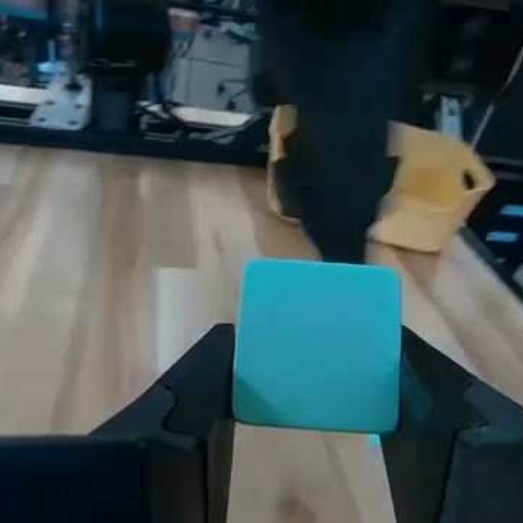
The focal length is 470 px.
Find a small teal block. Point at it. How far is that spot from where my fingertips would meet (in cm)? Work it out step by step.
Where the fingertips would meet: at (301, 348), depth ≈ 11.0 cm
Small teal block: at (320, 311), depth ≈ 8.7 cm
Ahead = object depth - fingertip depth = 8.7 - 11.0 = -2.3 cm
Right of the fingertips ≈ 0.1 cm
Down from the fingertips ≈ -1.1 cm
Distance = sqrt(ahead^2 + right^2 + down^2) = sqrt((-2.3)^2 + 0.1^2 + (-1.1)^2) = 2.6 cm
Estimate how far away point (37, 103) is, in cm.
54.0
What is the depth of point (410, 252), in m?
0.46
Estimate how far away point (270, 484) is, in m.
0.23
